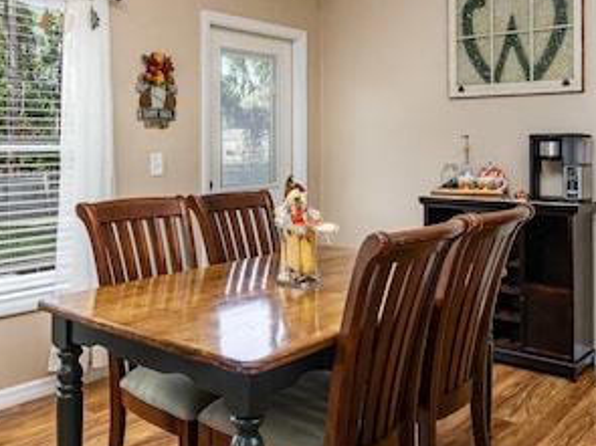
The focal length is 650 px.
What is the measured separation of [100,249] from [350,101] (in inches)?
110

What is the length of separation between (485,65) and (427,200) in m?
0.92

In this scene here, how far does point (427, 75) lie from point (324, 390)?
110 inches

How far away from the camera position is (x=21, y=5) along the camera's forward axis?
116 inches

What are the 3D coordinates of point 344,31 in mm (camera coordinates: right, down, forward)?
(333, -1398, 4646)

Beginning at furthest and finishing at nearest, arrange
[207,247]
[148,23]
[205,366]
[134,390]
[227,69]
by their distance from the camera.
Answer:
1. [227,69]
2. [148,23]
3. [207,247]
4. [134,390]
5. [205,366]

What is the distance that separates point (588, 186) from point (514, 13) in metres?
1.10

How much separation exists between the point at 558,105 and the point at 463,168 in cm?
66

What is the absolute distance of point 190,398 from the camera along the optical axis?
2006 mm

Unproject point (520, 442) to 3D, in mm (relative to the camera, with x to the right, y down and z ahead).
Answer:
(902, 887, 2858)

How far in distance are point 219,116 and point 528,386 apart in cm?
231

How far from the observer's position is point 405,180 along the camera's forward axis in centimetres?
445

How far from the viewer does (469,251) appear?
80.0 inches

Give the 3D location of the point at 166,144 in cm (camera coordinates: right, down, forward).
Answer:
(-76, -46, 369)

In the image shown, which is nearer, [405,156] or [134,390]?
[134,390]

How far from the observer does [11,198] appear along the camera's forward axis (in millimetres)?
3054

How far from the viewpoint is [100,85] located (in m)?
3.18

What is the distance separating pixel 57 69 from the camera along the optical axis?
312cm

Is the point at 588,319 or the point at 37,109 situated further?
the point at 588,319

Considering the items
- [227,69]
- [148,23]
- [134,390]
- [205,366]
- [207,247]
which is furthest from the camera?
[227,69]

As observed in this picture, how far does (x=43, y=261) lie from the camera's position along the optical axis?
10.6 ft

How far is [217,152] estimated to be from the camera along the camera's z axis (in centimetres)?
409
